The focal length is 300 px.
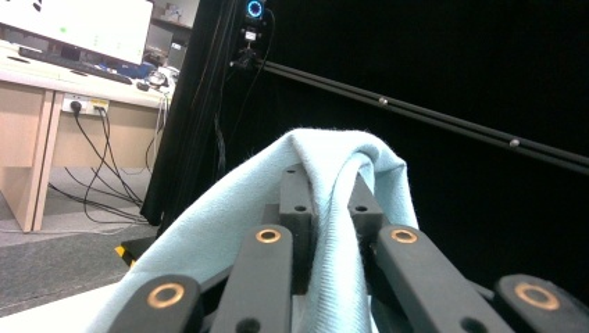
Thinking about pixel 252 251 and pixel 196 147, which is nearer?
pixel 252 251

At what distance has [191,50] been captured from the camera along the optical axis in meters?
1.261

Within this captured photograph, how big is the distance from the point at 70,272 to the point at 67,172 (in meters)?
0.943

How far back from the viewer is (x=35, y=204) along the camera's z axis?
134.8 centimetres

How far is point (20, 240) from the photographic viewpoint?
4.251 ft

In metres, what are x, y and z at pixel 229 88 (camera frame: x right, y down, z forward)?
(-0.279, -0.346, 1.329)

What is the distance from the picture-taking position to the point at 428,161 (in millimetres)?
909

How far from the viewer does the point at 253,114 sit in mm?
1276

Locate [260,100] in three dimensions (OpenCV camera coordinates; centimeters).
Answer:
(-13.5, -27.3, 125.0)

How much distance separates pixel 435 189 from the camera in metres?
0.903

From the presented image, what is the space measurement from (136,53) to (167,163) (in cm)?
76.2

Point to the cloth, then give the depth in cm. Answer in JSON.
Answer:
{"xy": [327, 208], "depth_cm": 8.9}

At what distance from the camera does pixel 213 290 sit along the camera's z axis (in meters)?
0.065

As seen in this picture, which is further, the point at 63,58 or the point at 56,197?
the point at 56,197

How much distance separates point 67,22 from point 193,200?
41.70 inches

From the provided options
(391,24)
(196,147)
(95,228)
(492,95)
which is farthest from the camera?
(95,228)

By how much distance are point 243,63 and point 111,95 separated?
0.644 m

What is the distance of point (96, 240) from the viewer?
1.451m
